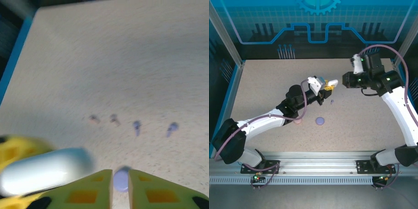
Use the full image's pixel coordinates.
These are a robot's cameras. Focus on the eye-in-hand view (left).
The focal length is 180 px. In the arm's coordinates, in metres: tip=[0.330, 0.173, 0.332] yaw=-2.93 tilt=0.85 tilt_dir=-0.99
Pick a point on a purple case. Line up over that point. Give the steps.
Purple case: at (120, 180)
Going straight down, the gripper lands at: (179, 172)
Error right in the picture ≈ -0.126 m
Error up in the picture ≈ -0.018 m
Picture right, in the arm's axes = (cos(yaw), sin(yaw)) = (cos(-2.93), sin(-2.93)) = (-0.978, -0.210)
Picture up, in the arm's axes = (-sin(yaw), cos(yaw)) = (0.210, -0.978)
Move = error right · picture right + error up · picture up = -0.126 · (-0.978, -0.210) + (-0.018) · (0.210, -0.978) = (0.119, 0.044) m
Goal = tip + move = (0.330, 0.173) + (0.119, 0.044) = (0.449, 0.217) m
Length of the move = √(0.119² + 0.044²) = 0.127 m
Lined up before the move (within 0.02 m)? 0.127 ≥ 0.02, so no
